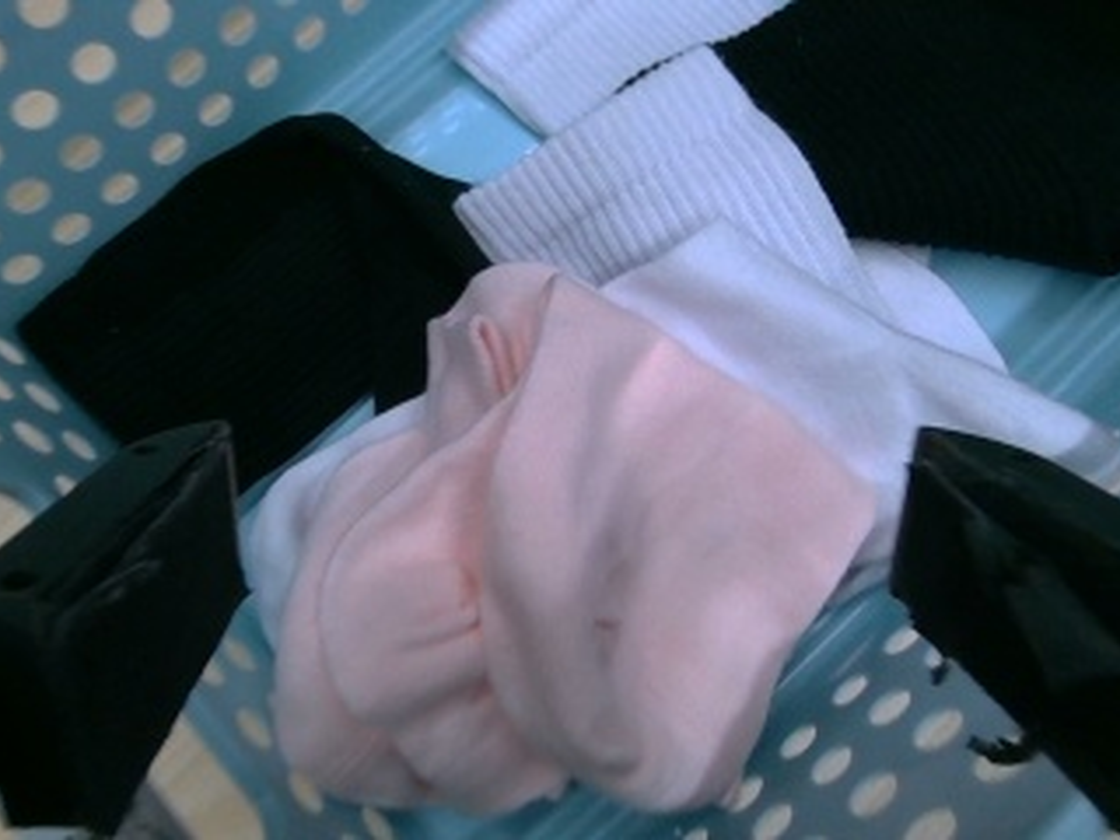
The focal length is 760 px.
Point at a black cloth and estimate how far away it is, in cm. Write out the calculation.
Pixel: (243, 313)
Endpoints: (120, 435), (433, 177)
Size in pixels = √((433 − 120)² + (435 − 177)²) = 406 px
Actual size ≈ 9.8 cm
Distance = focal length × actual size / size in pixels = 760 × 9.8 / 406 = 18.3 cm
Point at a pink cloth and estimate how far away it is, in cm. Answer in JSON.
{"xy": [582, 544], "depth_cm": 14.2}
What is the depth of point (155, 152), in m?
0.182
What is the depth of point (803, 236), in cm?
16.3
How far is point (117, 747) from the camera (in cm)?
6.9
